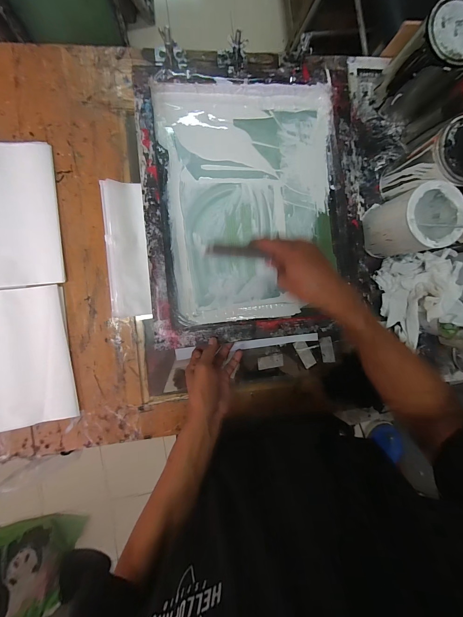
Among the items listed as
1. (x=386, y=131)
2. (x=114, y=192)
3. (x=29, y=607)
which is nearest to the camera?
(x=114, y=192)

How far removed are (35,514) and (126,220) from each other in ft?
5.109

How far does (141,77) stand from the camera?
46.1 centimetres

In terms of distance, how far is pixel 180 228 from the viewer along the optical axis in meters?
0.499

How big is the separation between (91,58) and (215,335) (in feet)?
1.816

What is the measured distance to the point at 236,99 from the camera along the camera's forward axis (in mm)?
510

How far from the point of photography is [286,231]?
52.1 centimetres

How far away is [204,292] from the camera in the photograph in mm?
503

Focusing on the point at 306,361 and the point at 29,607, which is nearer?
the point at 306,361

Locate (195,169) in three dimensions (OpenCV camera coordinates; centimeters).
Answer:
(-6.8, -26.4, 50.2)

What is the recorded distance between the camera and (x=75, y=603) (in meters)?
1.286

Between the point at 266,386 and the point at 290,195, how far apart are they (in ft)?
1.296

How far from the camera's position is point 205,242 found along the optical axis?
1.651 ft

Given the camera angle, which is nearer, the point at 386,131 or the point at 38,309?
the point at 38,309

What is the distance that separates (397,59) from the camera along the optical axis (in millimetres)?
470

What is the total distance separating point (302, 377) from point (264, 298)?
0.202 m

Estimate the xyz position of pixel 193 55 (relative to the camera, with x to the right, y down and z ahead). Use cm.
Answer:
(-7.3, -48.4, 49.9)

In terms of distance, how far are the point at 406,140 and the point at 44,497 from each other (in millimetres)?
1903

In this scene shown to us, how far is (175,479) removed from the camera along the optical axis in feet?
1.202

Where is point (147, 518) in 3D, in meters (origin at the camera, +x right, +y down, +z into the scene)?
(-0.108, 0.270, 0.355)

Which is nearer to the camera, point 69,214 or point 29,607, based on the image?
point 69,214

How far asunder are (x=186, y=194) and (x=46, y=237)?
26.6cm

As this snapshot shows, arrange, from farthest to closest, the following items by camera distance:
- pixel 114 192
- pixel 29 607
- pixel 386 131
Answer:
pixel 29 607
pixel 386 131
pixel 114 192
